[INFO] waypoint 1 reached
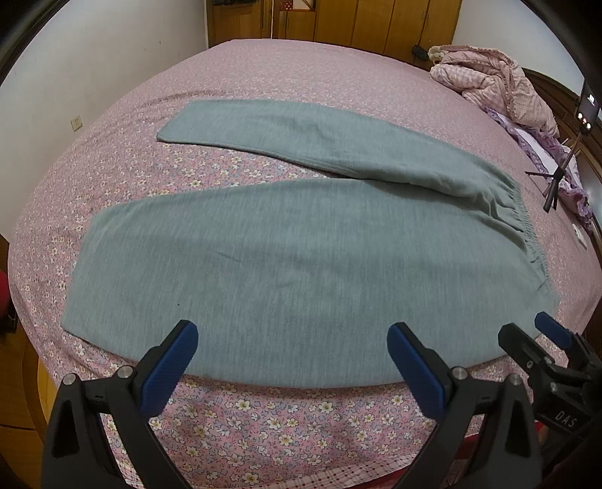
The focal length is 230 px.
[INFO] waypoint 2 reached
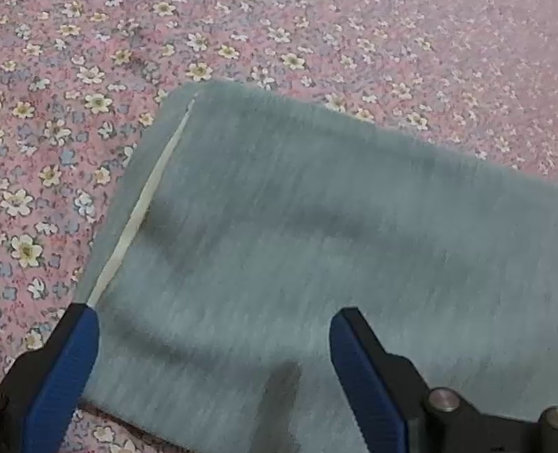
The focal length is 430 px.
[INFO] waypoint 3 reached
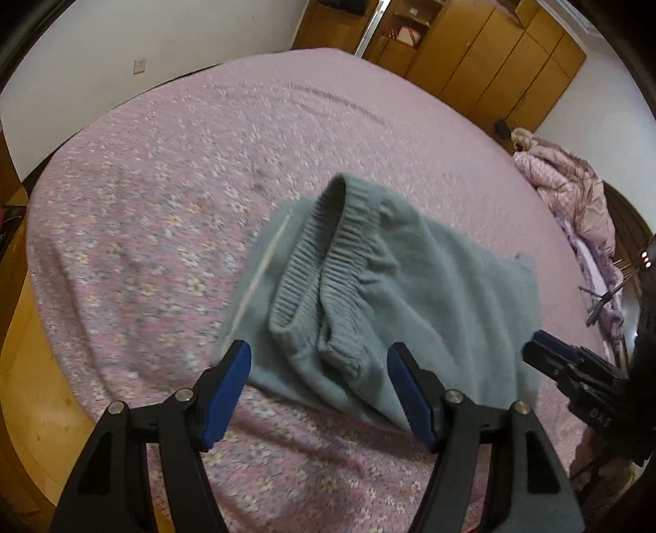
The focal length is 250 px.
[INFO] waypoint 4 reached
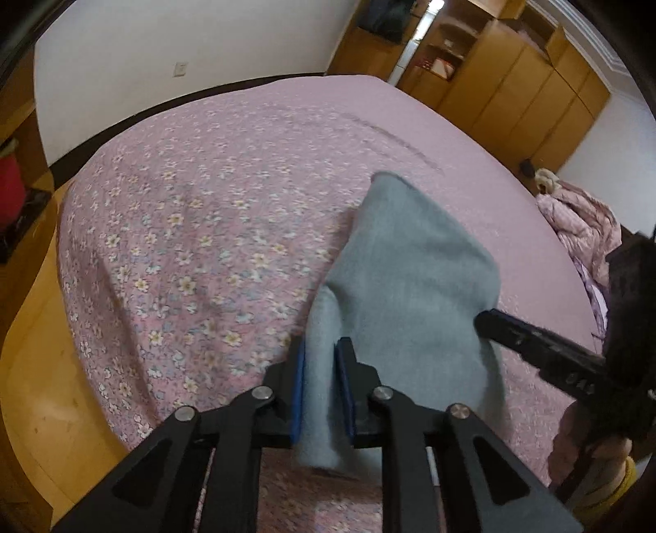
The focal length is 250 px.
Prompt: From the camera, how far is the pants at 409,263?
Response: 0.174 metres

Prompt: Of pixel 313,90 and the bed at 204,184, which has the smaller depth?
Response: the bed at 204,184

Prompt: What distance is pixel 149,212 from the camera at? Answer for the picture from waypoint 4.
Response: 0.160 metres

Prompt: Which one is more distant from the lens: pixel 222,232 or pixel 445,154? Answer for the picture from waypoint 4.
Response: pixel 445,154

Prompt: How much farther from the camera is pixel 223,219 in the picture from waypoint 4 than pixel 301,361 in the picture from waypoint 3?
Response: 0.048 metres

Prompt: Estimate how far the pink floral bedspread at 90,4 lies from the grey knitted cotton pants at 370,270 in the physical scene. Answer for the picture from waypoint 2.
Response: 0.185 metres

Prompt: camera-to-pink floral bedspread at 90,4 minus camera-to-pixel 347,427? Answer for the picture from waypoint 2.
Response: 0.050 metres

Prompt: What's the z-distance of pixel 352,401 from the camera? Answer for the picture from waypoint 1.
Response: 0.151 metres

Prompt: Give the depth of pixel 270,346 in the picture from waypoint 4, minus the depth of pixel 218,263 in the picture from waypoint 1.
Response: -0.045 metres

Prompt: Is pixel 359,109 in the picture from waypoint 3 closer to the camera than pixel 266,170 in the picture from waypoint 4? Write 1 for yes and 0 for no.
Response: 0

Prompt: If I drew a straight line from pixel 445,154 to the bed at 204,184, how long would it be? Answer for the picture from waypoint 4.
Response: 0.535 metres

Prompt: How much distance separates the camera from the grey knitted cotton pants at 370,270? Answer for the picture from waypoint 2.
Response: 0.161 metres

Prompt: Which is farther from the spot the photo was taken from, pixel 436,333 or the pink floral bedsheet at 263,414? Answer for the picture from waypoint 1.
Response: pixel 436,333

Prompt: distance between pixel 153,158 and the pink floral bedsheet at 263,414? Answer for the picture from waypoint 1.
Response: 0.311 metres

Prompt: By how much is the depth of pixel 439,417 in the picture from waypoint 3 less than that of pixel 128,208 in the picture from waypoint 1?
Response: 0.134 metres

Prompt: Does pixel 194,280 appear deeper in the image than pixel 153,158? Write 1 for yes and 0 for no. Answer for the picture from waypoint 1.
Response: 0

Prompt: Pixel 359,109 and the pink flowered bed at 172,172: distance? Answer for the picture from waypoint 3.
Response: 0.337 metres

